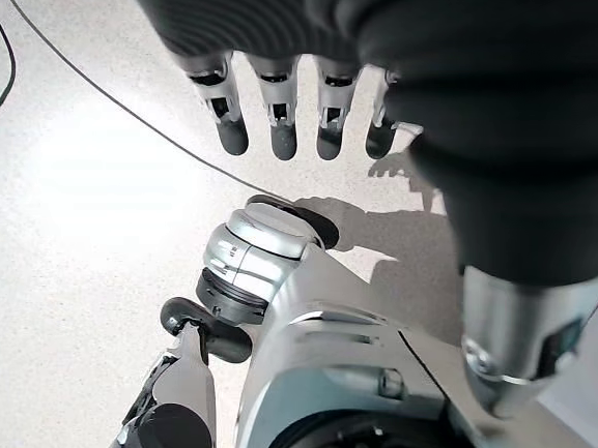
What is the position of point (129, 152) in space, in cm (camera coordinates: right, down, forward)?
(-30.0, -12.5, 58.1)

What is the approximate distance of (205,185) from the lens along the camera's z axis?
588 mm

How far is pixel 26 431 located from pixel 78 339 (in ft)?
0.775

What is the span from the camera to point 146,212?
0.590 metres

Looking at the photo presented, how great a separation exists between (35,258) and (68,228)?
8.8 cm

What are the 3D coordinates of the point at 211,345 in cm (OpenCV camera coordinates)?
(-16.6, 23.2, 59.8)

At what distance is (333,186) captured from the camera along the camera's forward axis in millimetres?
660

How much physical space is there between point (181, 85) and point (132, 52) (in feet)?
0.303

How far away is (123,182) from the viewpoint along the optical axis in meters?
0.585

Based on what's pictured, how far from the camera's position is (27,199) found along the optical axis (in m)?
0.587

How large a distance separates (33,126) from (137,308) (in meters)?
0.364

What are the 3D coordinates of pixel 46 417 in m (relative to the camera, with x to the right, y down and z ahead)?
(-0.506, 0.389, 0.624)

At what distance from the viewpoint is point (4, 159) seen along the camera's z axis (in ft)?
1.900

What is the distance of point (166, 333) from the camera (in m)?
0.609

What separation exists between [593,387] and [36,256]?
0.961 metres

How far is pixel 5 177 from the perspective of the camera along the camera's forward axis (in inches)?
22.95

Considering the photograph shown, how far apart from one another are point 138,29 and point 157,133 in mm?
163

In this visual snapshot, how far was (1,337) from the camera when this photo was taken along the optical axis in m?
0.614
